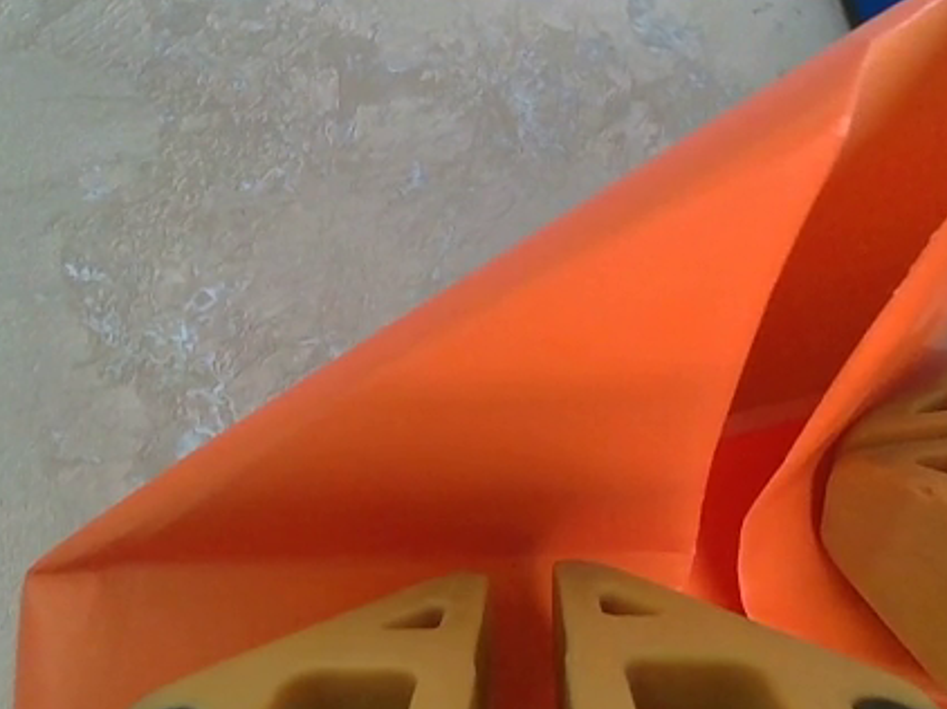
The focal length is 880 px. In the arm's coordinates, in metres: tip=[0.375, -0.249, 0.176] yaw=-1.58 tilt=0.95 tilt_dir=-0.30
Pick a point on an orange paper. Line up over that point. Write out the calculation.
Orange paper: pixel (631, 396)
Spot straight below the gripper: (516, 602)
Error right in the image ≈ 0.003 m
Error up in the image ≈ 0.017 m
Image right, in the arm's axes = (cos(yaw), sin(yaw)) = (cos(-1.58), sin(-1.58)) = (-0.009, -1.000)
Image up, in the arm's axes = (-sin(yaw), cos(yaw)) = (1.000, -0.009)
Move = error right * image right + error up * image up = 0.003 * (-0.009, -1.000) + 0.017 * (1.000, -0.009) = (0.017, -0.003) m
Target = tip + move = (0.375, -0.249) + (0.017, -0.003) = (0.392, -0.252) m
Length of the move = sqrt(0.017^2 + (-0.003)^2) = 0.017 m
Lined up to begin with (within 0.02 m)? 0.017 < 0.02, so yes
